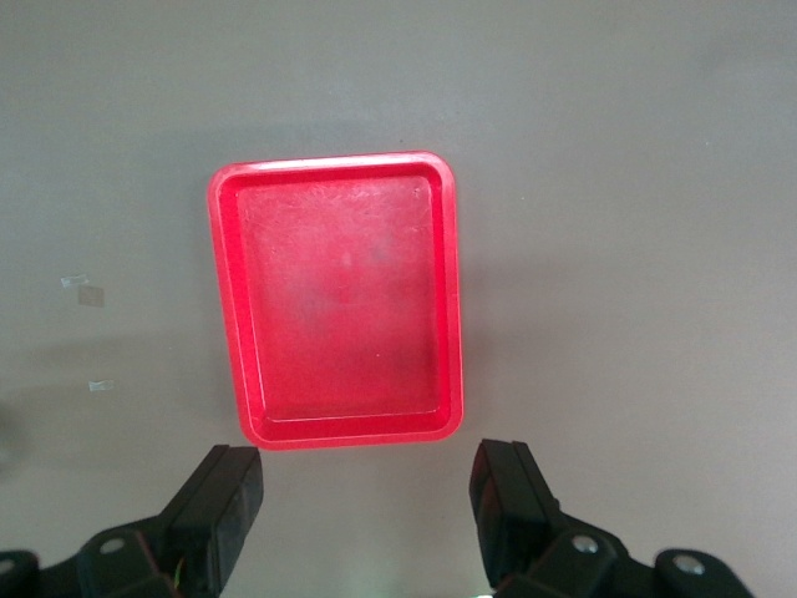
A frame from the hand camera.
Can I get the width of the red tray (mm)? 263 mm
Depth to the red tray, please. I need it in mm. 551 mm
